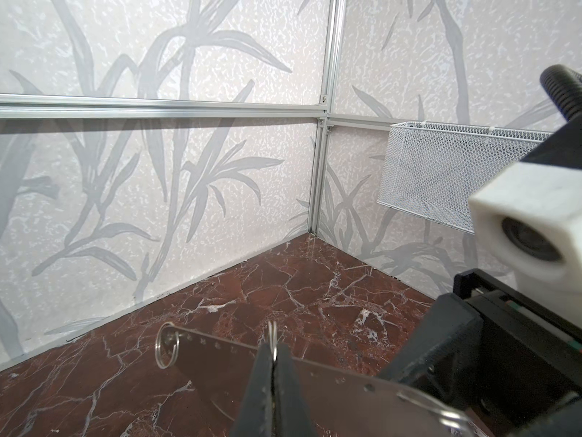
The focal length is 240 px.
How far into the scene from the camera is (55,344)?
430 millimetres

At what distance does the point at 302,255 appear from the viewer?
760 mm

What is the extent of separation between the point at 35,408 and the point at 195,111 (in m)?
0.524

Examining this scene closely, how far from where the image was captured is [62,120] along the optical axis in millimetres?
373

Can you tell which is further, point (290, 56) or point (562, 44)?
point (290, 56)

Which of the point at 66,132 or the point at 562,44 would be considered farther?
the point at 562,44

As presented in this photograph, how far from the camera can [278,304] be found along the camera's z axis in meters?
0.570

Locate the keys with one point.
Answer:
(222, 359)

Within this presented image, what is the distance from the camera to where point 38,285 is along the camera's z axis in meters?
0.413

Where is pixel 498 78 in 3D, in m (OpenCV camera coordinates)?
(0.417, -0.265, 0.524)

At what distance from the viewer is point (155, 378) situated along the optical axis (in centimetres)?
39.6

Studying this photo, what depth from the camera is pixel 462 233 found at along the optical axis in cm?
63.8

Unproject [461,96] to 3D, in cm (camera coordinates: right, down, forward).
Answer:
(37.6, -25.3, 57.0)

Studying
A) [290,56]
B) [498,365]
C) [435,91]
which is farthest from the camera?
[290,56]

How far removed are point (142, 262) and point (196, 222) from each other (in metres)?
0.147

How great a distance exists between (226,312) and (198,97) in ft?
1.454

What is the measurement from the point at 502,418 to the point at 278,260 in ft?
2.001

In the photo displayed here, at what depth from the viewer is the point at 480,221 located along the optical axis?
102mm
